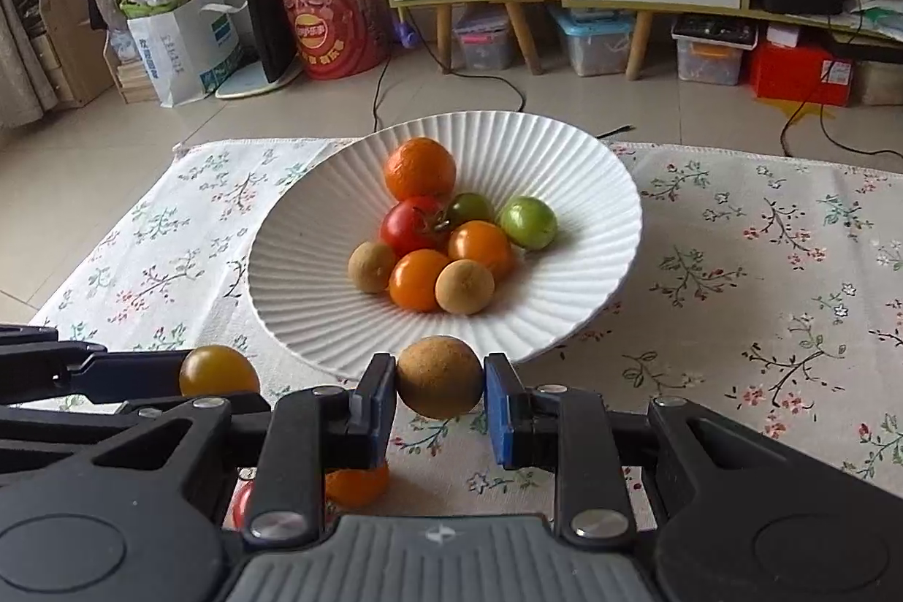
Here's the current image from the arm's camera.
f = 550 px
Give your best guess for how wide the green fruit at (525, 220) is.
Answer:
Just about 2.9 centimetres.
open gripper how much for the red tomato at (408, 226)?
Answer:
Looks like 3.3 centimetres.
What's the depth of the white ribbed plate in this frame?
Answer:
26.5 centimetres.
